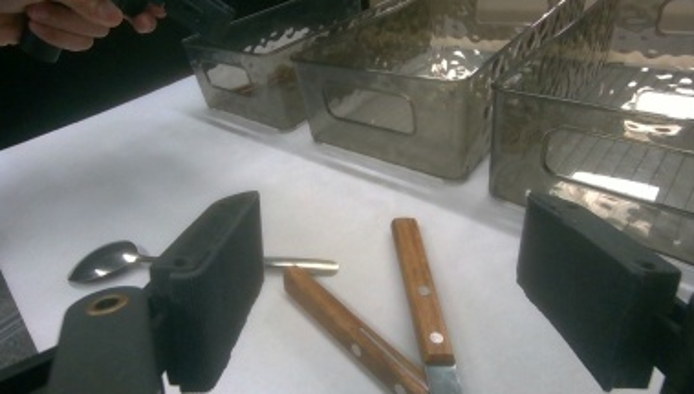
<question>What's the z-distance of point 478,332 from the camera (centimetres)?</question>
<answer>From where the picture was taken, point 478,332 is about 18.8 cm away.</answer>
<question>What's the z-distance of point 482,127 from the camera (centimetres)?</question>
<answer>From where the picture was taken, point 482,127 is about 27.1 cm away.</answer>
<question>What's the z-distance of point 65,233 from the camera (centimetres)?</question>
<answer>From where the picture was taken, point 65,233 is about 30.7 cm away.</answer>
